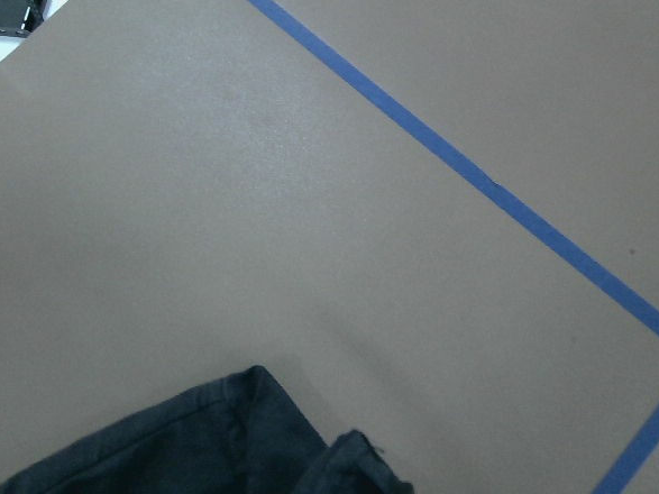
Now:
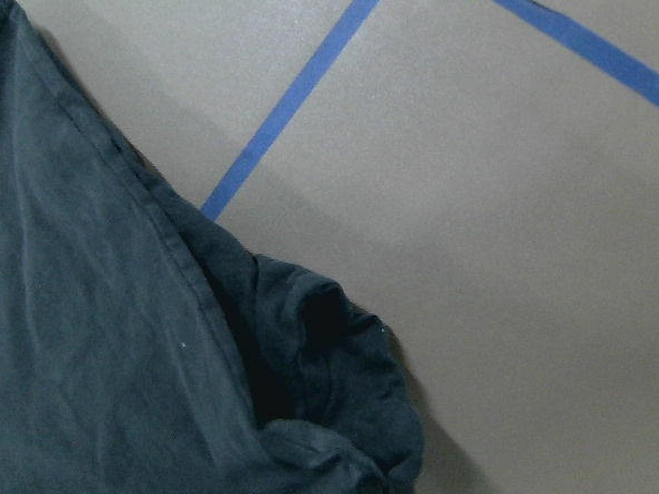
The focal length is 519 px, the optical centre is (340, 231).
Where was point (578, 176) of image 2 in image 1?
out of view
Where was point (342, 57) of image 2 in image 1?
[644, 469]
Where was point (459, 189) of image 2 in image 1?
out of view
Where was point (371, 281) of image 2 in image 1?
out of view
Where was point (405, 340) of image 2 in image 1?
out of view
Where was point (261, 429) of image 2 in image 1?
out of view
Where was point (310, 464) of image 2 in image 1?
out of view
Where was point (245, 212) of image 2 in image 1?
out of view
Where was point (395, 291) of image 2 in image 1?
out of view
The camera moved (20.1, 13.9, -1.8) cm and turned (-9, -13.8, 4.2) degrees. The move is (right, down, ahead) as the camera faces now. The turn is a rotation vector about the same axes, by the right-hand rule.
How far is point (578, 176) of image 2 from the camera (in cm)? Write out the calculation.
Same point in image 1: out of view, so can't triangulate
Depth by eye ≈ 19.6 cm
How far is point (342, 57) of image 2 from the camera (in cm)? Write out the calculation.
Same point in image 1: (644, 469)
Lens distortion: small
Without the rotation = (644, 469) rotated by (9, 13.8, -4.2) degrees = (834, 382)
Disparity in x = 834 - 342 = 492 px
Pixels from centre = 834 - 340 = 494 px
Depth = (focal length * move right - pixels from centre * move ahead) / disparity = (519 * 20.1 - 494 * (-1.8)) / 492 = (10431.9 - (-889.2)) / 492 = 11321.1 / 492 = 23.0 cm
